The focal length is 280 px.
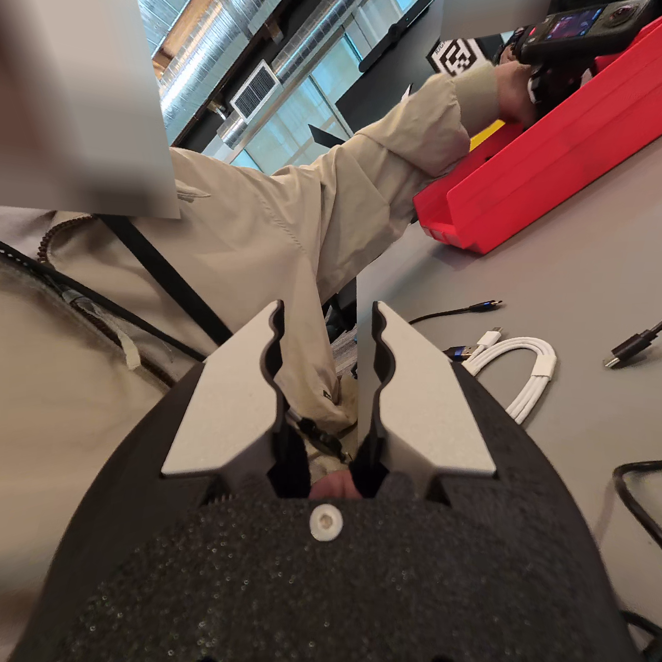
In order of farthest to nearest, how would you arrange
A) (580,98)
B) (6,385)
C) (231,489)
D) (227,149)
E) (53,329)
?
(227,149) > (580,98) > (53,329) > (6,385) > (231,489)

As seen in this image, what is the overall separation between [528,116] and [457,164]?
0.115 m

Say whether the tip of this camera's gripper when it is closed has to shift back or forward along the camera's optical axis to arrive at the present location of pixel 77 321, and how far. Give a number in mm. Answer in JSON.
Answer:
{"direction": "forward", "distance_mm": 69}

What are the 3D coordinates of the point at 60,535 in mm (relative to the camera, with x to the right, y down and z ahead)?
(-162, 123, 166)

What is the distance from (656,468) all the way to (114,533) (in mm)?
192

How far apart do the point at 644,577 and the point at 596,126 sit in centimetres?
42.9

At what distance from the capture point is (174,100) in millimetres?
2795

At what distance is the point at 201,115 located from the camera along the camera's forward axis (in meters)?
3.882

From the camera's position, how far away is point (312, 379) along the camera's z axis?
1.079 feet

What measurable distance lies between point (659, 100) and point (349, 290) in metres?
1.308

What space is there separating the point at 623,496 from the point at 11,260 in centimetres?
37.9

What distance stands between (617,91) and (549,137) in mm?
71

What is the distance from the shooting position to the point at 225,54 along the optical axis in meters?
2.729

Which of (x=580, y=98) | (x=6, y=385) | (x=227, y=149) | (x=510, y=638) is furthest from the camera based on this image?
(x=227, y=149)

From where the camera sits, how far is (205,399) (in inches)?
3.11

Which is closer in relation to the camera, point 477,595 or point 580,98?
point 477,595

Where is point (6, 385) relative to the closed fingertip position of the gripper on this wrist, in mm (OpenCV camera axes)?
(-213, 51, 31)

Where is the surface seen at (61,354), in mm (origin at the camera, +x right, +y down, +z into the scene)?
(-203, 18, 209)

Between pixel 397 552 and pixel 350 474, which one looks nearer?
pixel 397 552

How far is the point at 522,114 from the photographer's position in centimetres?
40.8

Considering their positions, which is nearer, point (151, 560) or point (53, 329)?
point (151, 560)

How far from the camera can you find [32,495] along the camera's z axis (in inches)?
6.56

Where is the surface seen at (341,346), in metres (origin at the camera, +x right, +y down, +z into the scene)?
(0.074, 0.115, 2.028)

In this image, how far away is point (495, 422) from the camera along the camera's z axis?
7.2cm

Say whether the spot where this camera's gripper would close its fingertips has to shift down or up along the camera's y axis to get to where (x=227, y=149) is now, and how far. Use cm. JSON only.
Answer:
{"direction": "up", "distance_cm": 301.2}

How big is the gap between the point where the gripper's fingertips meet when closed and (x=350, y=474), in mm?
136

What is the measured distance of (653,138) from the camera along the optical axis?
321 mm
